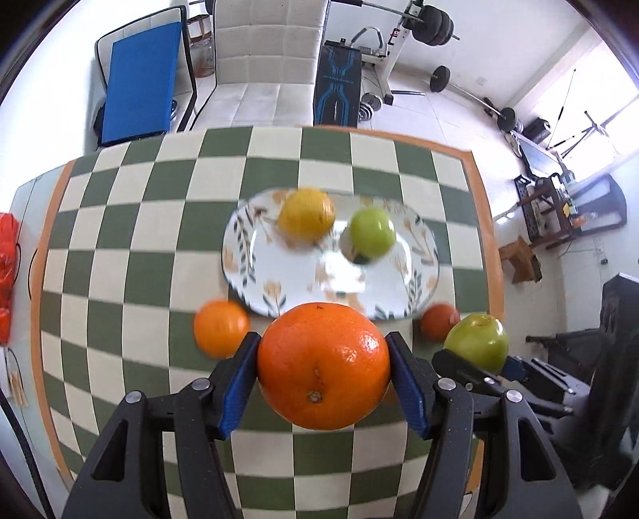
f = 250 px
(1) Give the depth of the yellow fruit located at (307, 213) relative to the camera.
A) 12.1cm B) 6.0cm C) 24.5cm D) 49.4cm
Solution: C
(2) Give the depth of the checkered table located at (159, 223) relative to the camera.
A) 73.6cm B) 16.9cm C) 27.6cm D) 45.1cm
Solution: C
(3) Give the depth of the surface at (326, 61) relative to the camera.
A) 41.0cm B) 183.2cm C) 67.6cm D) 111.2cm
Solution: D
(4) Give the depth of the plate located at (279, 275) relative to the camera.
A) 50.8cm B) 15.6cm C) 28.2cm D) 8.7cm
Solution: C
(5) Give the depth of the surface at (505, 240) relative to the camera.
A) 283.0cm B) 129.1cm
Solution: B
